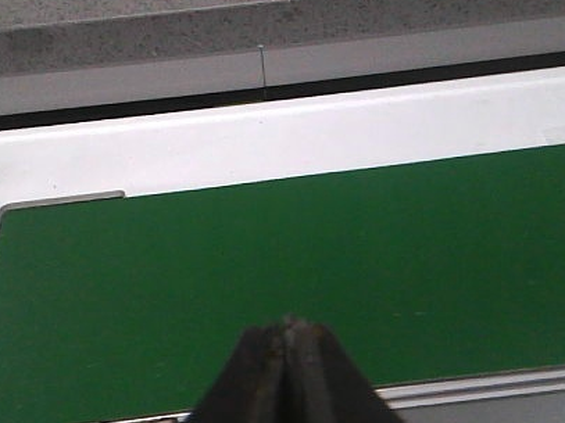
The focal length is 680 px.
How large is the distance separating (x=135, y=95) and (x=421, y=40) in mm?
243

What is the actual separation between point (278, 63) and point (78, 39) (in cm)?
15.9

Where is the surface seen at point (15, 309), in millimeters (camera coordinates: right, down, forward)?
(-145, 53, 370)

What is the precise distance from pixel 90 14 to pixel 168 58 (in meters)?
0.067

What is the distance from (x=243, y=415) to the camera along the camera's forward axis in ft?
0.279

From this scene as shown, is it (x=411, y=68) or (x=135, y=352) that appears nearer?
(x=135, y=352)

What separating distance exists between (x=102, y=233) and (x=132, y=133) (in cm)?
18.4

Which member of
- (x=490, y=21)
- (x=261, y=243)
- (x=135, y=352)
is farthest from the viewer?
(x=490, y=21)

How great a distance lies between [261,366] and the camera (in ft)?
0.322

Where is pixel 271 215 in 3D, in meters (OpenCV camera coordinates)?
(-0.007, 0.002, 0.404)

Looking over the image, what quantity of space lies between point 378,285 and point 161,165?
9.57 inches

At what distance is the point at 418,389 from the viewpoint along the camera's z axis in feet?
1.062

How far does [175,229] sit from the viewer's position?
0.402 metres

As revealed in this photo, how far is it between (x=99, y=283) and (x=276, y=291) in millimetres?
100

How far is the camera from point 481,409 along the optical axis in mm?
384

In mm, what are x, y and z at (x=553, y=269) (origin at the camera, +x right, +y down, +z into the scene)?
(143, 31, 361)

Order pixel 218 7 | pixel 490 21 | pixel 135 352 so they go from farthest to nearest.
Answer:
pixel 490 21 > pixel 218 7 > pixel 135 352

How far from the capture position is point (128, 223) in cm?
40.8

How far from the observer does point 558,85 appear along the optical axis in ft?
1.870

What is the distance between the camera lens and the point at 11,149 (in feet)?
1.859

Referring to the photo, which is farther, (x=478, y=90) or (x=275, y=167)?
(x=478, y=90)

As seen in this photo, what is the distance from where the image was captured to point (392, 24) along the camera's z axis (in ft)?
1.774

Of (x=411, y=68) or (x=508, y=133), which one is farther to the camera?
(x=411, y=68)
